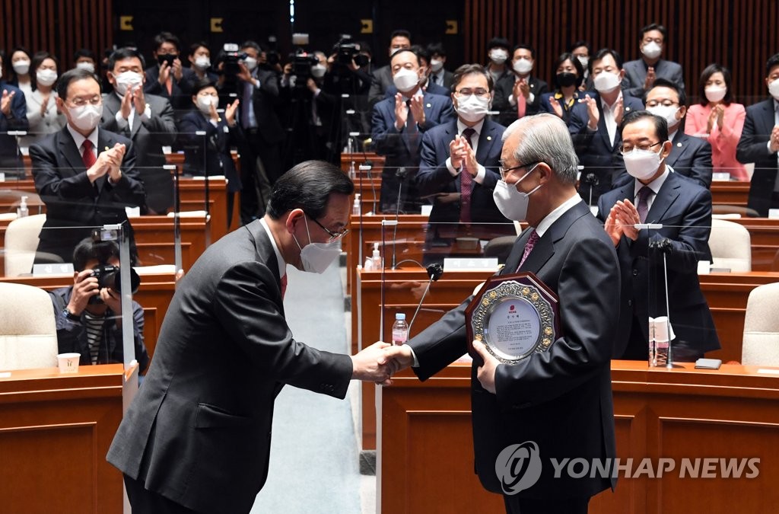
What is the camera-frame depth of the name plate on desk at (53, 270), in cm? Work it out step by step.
Edges: (32, 271), (73, 269)
Real span across the line of sight ≈ 15.1 cm
Span in the image = √((73 − 32)² + (271 − 269)²) = 41 px
Focal length ≈ 980 px
Depth = focal length × real span ÷ span in the image = 980 × 15.1 ÷ 41 = 360.9 cm
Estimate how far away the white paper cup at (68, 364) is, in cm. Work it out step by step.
Edges: (57, 363), (79, 363)
Real span across the line of sight ≈ 6.3 cm
Span in the image = 79 − 57 = 22 px
Depth = focal length × real span ÷ span in the image = 980 × 6.3 ÷ 22 = 280.6 cm
